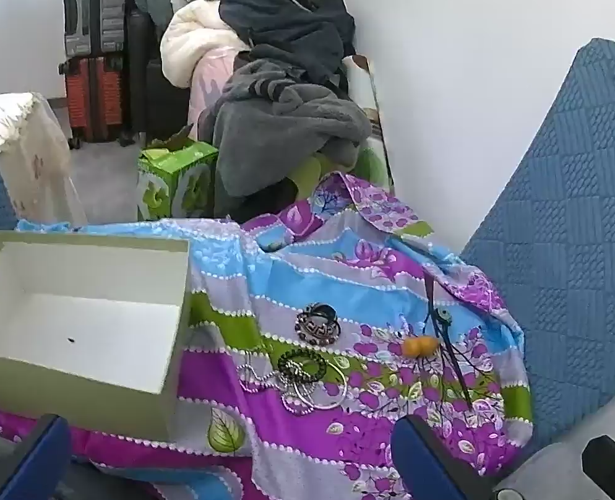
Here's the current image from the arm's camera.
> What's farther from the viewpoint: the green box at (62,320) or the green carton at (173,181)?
the green carton
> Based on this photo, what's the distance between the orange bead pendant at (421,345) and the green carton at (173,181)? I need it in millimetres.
629mm
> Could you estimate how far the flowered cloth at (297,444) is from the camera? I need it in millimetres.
345mm
